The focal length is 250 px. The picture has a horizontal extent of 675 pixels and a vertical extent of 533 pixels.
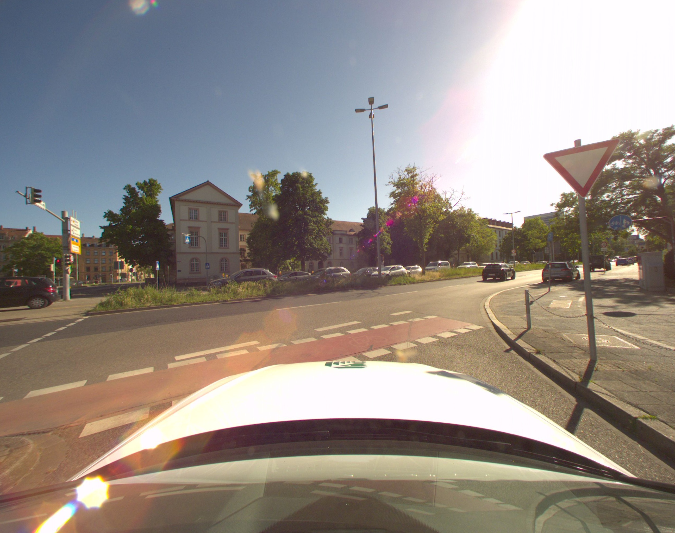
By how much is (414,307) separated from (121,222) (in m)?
44.1

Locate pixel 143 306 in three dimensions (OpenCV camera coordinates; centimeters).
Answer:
(-793, 163, 1007)

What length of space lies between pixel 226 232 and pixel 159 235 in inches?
342

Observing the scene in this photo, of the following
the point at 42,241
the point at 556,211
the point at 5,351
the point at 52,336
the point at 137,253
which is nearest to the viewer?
the point at 5,351

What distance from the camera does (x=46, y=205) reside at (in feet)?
49.7

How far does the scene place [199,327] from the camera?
676 centimetres

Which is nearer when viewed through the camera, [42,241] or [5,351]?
[5,351]

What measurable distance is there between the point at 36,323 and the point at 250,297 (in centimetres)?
697

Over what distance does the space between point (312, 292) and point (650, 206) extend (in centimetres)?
2362

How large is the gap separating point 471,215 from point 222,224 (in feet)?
175

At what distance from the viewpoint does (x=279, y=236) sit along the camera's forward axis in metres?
40.6

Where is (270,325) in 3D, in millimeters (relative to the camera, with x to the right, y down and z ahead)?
(-1951, 1613, 6846)

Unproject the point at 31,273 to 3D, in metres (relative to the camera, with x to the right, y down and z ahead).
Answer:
(-89.09, 2.37, 72.29)

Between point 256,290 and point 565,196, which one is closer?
point 256,290

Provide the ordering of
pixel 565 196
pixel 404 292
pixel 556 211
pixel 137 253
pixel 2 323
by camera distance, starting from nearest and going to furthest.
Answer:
1. pixel 2 323
2. pixel 404 292
3. pixel 565 196
4. pixel 556 211
5. pixel 137 253

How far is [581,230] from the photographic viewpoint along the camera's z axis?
20.5 m

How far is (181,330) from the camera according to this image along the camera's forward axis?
6.37m

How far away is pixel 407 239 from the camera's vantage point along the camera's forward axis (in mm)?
55129

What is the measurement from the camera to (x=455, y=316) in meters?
7.65

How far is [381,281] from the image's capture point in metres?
19.2

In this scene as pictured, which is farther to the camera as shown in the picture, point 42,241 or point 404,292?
point 42,241

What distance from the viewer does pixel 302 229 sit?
3620 cm

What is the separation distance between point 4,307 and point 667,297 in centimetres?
2645
